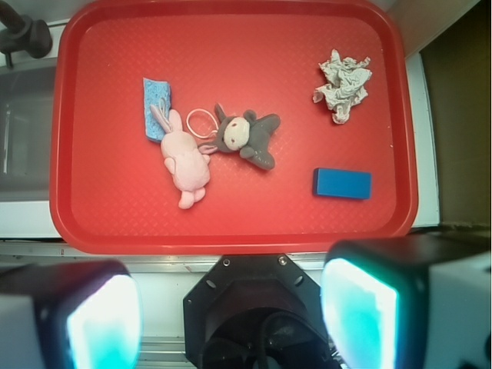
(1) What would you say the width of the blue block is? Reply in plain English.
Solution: My estimate is 31 mm.
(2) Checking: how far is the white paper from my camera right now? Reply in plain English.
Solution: Its depth is about 269 mm.
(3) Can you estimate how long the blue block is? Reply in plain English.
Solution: 66 mm, roughly.
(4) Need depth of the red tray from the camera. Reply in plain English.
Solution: That's 283 mm.
